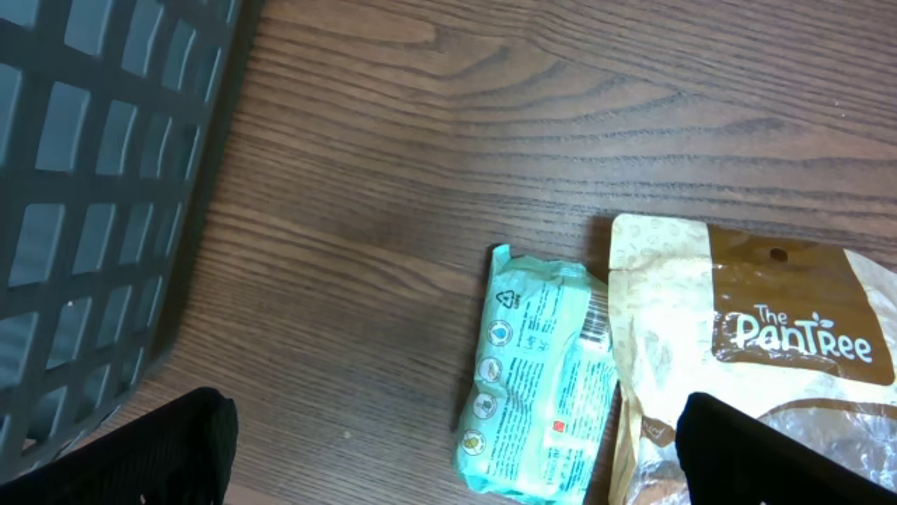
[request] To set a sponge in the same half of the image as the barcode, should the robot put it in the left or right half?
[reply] right
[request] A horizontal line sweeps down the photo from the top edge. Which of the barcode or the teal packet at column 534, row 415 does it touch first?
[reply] the barcode
